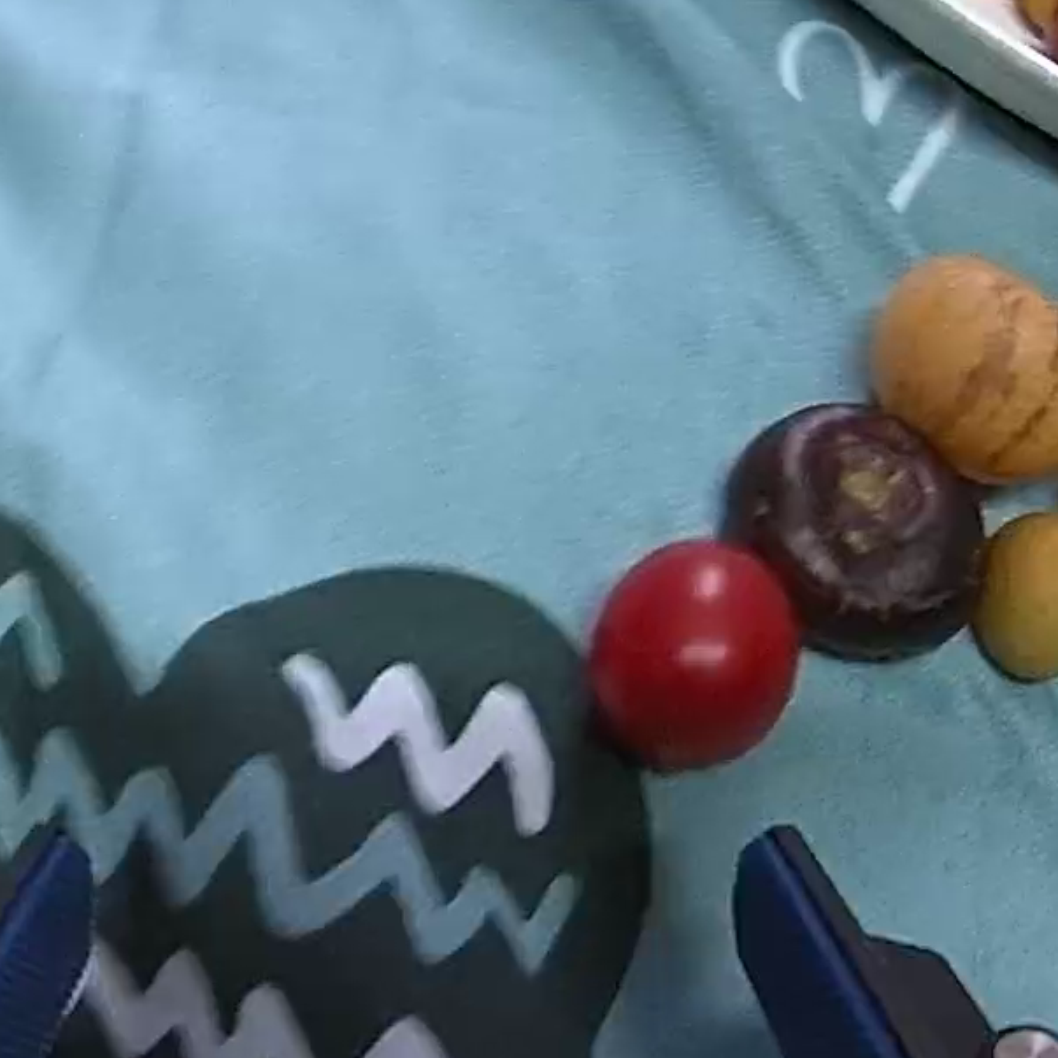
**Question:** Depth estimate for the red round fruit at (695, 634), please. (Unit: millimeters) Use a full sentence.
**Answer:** The red round fruit at (695, 634) lies at roughly 138 mm from the camera.

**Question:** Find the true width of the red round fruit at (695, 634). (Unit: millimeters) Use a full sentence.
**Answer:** For the red round fruit at (695, 634), the width is 30 mm.

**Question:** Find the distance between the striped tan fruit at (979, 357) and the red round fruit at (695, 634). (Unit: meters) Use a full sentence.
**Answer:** The striped tan fruit at (979, 357) and the red round fruit at (695, 634) are 0.066 m apart.

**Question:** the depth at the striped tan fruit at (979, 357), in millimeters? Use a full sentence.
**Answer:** Looking through the camera, the striped tan fruit at (979, 357) is about 149 mm away.

